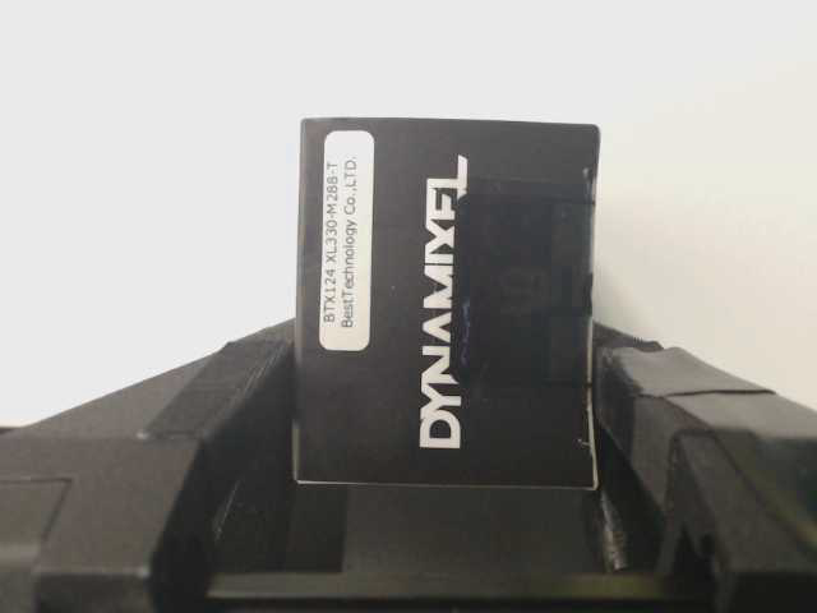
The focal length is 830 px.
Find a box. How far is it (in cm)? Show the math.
Location: (443, 322)
Edge pixels: (444, 484), (449, 120)
Size in the image = sqrt((449 - 444)**2 + (484 - 120)**2) = 364 px
Real size ~ 6.0 cm
Distance = focal length * real size / size in the image = 830 * 6.0 / 364 = 13.7 cm
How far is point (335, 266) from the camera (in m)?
0.139
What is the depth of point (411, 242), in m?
0.138
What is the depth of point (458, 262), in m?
0.137
